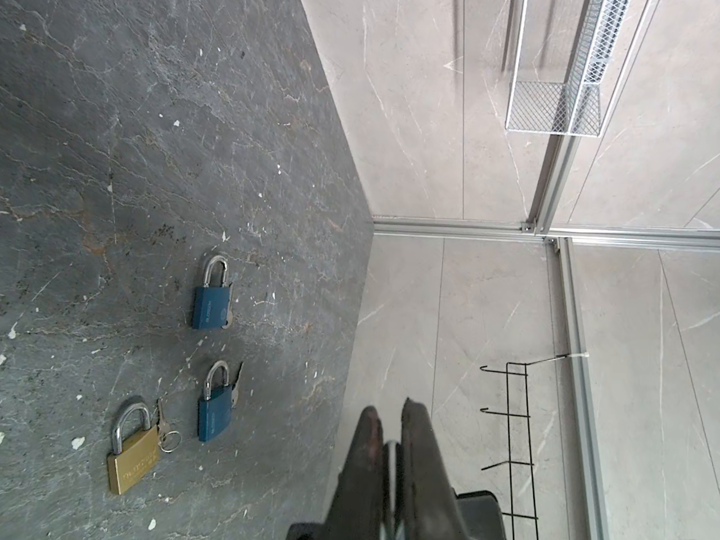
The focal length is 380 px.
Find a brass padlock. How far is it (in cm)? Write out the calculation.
Location: (135, 454)
Edges: (112, 442), (158, 451)
Size in the image = √((158 - 112)² + (451 - 442)²) = 47 px
Real size ≈ 3.4 cm
Distance = focal length × real size / size in the image = 380 × 3.4 / 47 = 27.5 cm
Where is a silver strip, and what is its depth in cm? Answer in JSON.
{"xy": [585, 410], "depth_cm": 72.5}
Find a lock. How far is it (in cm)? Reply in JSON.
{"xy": [214, 405], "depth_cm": 35.0}
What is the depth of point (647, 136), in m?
0.671
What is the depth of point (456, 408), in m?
0.783
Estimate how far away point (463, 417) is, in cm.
77.2
